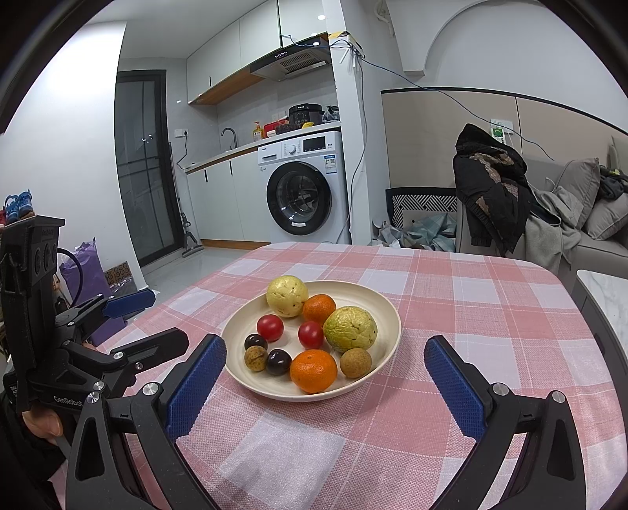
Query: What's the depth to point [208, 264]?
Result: That's 187.3 centimeters.
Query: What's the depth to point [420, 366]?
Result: That's 21.0 centimeters.
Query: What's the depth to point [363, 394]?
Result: That's 19.2 centimeters.
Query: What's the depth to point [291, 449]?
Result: That's 14.7 centimeters.
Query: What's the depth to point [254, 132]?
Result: That's 193.8 centimeters.
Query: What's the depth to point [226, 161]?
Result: That's 174.3 centimeters.
